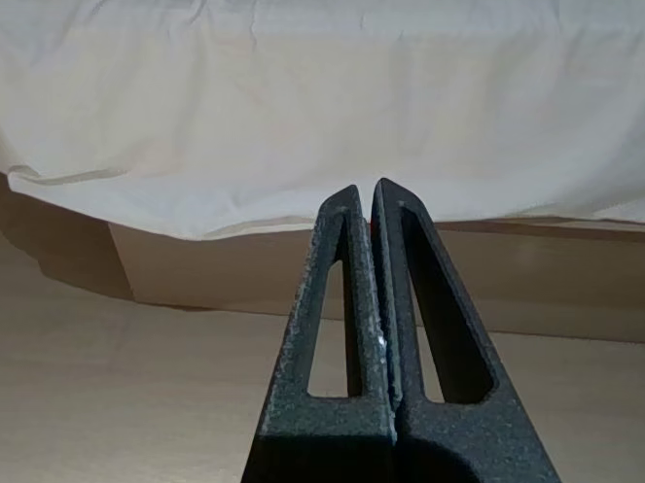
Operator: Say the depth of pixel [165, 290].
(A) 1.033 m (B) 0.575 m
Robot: A
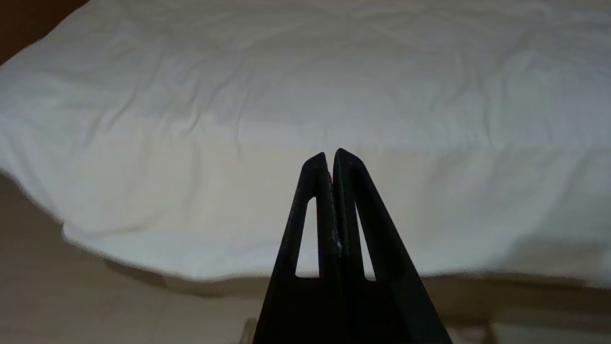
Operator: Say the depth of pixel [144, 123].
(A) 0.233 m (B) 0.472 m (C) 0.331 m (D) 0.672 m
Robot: B
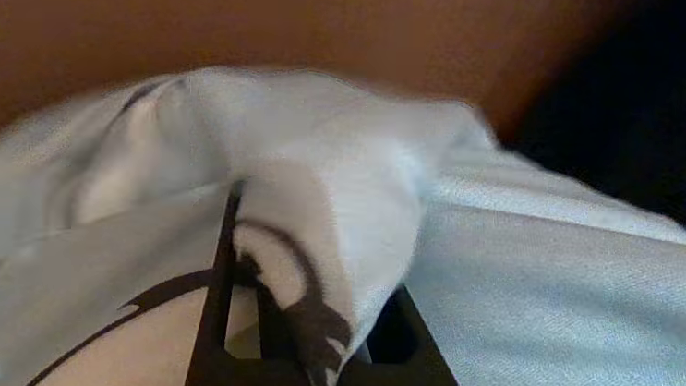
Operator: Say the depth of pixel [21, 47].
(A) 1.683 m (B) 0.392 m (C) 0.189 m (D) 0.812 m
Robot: B
